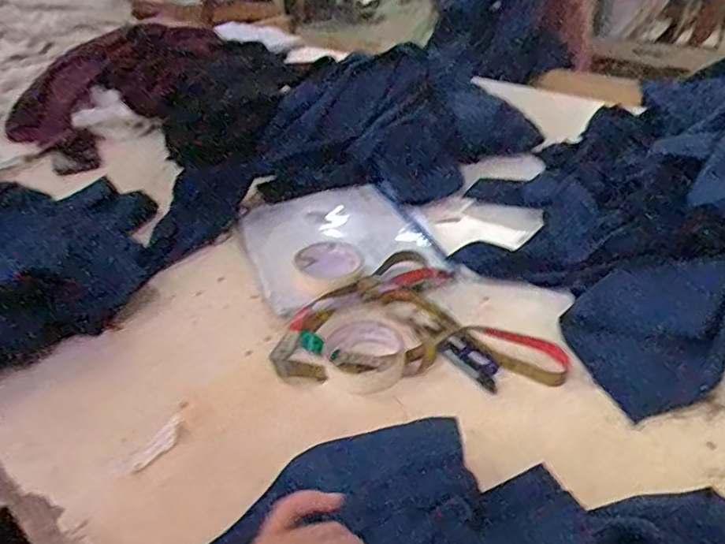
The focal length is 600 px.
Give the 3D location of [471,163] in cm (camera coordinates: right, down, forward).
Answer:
(18.4, -18.3, 100.6)

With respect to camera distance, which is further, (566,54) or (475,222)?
(566,54)

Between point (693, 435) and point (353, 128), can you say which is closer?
point (693, 435)

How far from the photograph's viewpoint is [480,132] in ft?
3.345

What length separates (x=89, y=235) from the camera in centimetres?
84.0

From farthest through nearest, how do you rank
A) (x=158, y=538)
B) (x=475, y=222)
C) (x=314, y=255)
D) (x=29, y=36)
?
(x=29, y=36), (x=475, y=222), (x=314, y=255), (x=158, y=538)

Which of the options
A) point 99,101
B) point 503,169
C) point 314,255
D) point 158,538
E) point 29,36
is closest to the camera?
point 158,538

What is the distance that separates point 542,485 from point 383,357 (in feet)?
0.659

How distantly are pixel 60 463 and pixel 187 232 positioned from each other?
407 millimetres

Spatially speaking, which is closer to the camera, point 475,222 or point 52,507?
point 52,507

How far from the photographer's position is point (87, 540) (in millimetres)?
472

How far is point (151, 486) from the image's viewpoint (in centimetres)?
51.0

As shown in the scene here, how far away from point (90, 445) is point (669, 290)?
1.884ft

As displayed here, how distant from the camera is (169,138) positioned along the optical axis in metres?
1.206

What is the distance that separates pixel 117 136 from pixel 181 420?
0.833 meters

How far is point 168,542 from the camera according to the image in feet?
1.509

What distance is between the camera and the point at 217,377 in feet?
2.008

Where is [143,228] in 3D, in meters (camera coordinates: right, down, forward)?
(-0.319, -0.064, 0.867)

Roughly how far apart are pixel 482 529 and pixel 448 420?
115 mm

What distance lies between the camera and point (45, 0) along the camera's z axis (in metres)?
1.545

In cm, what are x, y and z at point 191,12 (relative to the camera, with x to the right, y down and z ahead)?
(-73.4, -111.7, 256.9)

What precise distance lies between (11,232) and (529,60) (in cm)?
142.3

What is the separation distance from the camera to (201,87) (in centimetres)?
126.4
